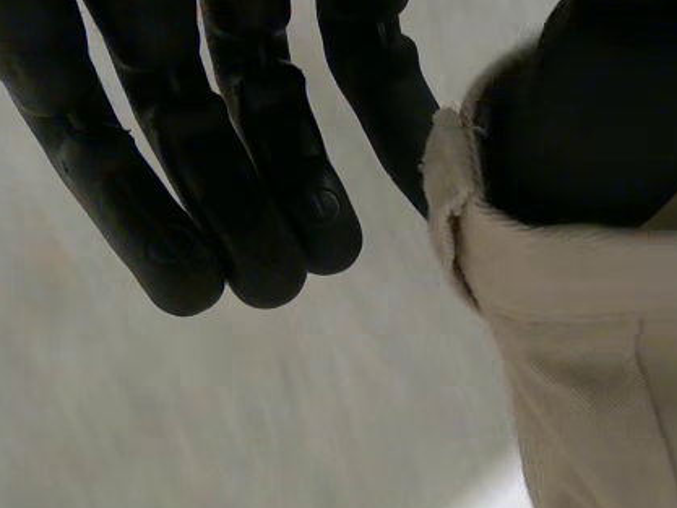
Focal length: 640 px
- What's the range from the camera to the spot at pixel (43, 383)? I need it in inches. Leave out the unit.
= 21.0
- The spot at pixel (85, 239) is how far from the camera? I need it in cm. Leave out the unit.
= 55.0
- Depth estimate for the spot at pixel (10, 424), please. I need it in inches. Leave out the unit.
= 20.8
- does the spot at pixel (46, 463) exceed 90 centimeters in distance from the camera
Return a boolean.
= false
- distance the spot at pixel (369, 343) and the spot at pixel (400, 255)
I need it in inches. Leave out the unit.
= 3.4
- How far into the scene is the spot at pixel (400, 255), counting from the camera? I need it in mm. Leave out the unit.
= 599
